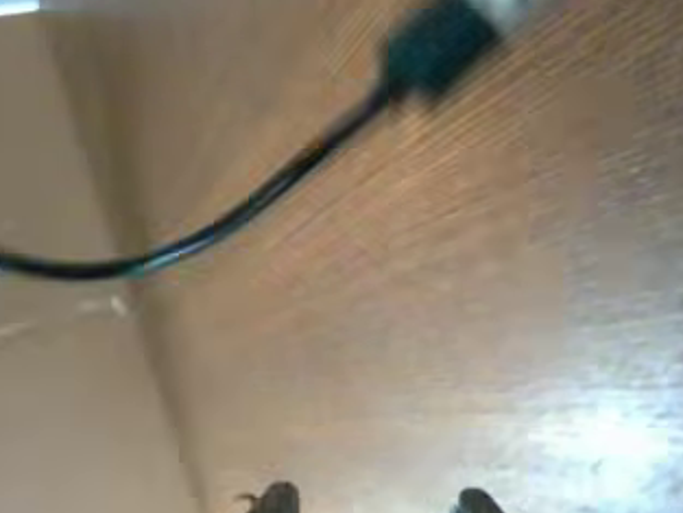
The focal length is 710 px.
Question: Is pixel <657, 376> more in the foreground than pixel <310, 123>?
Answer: Yes.

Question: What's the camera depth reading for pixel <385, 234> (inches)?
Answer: 11.1 inches.

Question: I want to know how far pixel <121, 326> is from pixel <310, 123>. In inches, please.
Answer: 27.8 inches.

